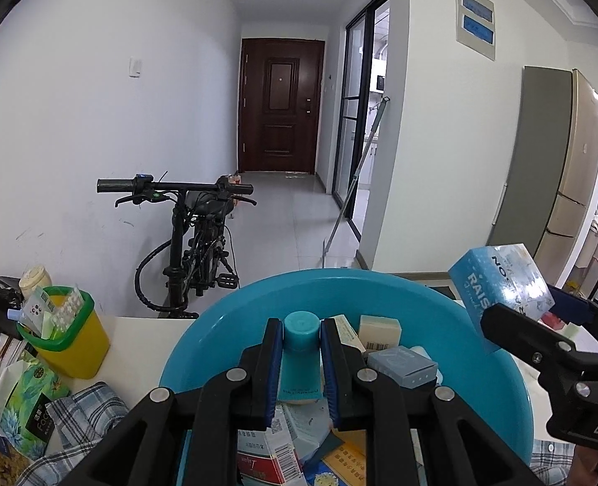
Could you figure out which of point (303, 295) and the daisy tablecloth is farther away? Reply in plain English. The camera can't see the daisy tablecloth from here.
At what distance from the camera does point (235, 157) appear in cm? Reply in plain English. Along the camera's viewing axis, point (235, 157) is 356 centimeters out.
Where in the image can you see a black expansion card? I can't spot any black expansion card.
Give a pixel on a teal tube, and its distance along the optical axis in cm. (300, 353), 11 centimeters
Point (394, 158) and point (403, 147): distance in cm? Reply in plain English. A string stretched from point (394, 158) to point (403, 147) would measure 8 centimeters.
